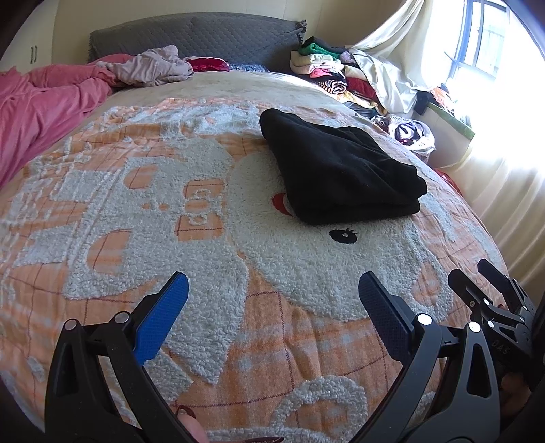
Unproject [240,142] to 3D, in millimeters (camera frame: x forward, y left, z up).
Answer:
(343, 53, 127)

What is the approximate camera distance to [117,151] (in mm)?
272

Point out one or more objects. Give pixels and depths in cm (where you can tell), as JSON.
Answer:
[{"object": "thick rectangle", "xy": [337, 170], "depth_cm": 20.9}, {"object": "crumpled pink quilt", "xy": [41, 106]}]

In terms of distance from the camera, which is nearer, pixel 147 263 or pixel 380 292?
pixel 380 292

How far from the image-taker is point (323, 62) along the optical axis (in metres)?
1.328

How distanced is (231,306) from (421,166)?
568mm

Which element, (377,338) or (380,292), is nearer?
(380,292)

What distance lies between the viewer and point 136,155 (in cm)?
27.0

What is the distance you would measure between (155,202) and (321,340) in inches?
8.33

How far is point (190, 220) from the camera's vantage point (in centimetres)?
19.8

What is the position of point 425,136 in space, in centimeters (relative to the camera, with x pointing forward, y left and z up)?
(118.5, -116.3, 60.6)

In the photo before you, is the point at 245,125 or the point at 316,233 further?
the point at 245,125

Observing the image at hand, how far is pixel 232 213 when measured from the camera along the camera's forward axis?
21.4 cm

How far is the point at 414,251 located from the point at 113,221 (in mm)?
347

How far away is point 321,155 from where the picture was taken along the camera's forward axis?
225 mm

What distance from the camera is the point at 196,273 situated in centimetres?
15.3

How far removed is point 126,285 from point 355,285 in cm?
19.5

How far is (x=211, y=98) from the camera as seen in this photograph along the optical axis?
57.0cm
